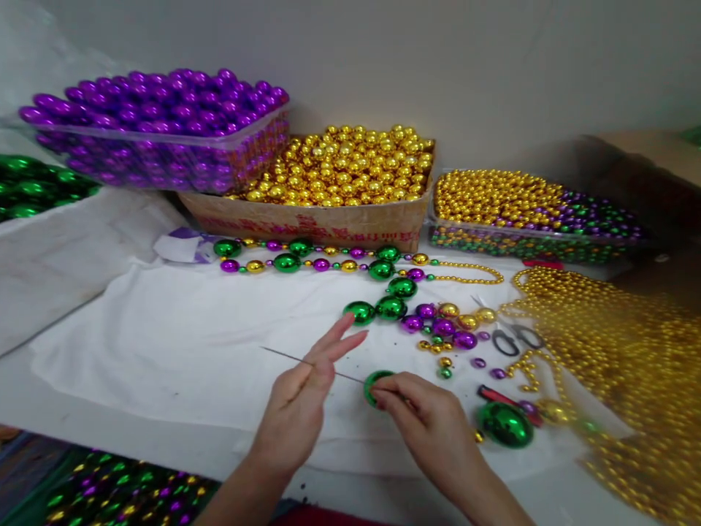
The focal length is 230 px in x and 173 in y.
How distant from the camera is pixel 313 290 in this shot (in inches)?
19.11

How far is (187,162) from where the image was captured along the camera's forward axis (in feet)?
1.273

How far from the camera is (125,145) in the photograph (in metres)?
0.368

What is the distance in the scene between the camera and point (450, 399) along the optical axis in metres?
0.210

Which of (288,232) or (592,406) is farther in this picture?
(288,232)

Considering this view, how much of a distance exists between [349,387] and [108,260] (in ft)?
1.833

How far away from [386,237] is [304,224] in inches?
6.80

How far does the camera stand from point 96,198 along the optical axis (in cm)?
45.3

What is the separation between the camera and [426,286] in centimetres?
48.0

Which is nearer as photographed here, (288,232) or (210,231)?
(288,232)

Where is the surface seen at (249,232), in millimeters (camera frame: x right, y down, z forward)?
(-244, -98, 580)

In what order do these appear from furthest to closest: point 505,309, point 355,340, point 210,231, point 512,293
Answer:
point 210,231
point 512,293
point 505,309
point 355,340

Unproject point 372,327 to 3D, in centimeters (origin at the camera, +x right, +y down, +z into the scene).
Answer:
(4.1, 15.4, 41.7)

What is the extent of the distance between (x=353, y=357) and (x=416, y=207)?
356mm

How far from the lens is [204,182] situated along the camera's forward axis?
1.407ft

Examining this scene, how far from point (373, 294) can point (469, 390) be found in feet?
0.805

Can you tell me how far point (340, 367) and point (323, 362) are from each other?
0.215 meters

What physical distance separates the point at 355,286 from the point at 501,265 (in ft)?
1.104

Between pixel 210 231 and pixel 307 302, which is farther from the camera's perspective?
pixel 210 231

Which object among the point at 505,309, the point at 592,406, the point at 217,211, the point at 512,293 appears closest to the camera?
the point at 592,406

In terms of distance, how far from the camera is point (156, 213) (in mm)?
551

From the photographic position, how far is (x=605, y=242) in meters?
0.435

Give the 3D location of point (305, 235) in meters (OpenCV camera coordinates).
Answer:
(-0.102, -0.084, 0.546)
